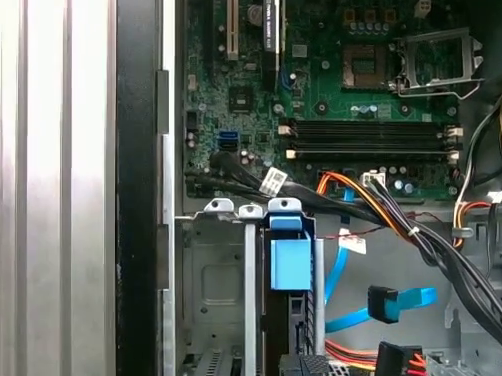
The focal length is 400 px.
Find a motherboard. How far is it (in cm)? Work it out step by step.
Location: (316, 75)
Endpoints: (186, 84), (460, 90)
Span in the image = √((460 − 186)² + (90 − 84)²) = 274 px
True span ≈ 23.5 cm
Distance = focal length × true span / span in the image = 400 × 23.5 / 274 = 34.3 cm
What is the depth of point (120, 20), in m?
0.188
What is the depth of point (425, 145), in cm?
34.5
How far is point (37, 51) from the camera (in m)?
0.359
